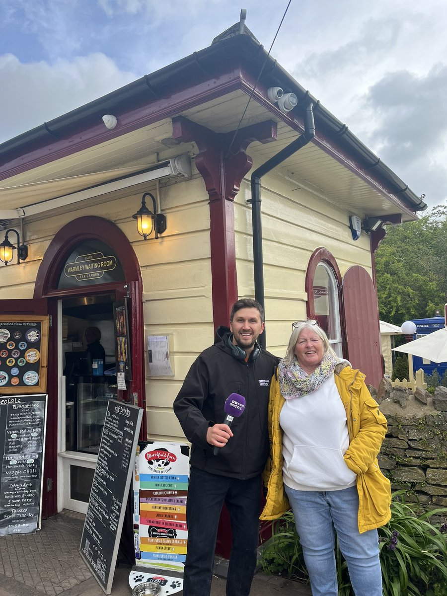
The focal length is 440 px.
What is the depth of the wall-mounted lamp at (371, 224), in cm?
658.6
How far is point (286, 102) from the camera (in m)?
3.15
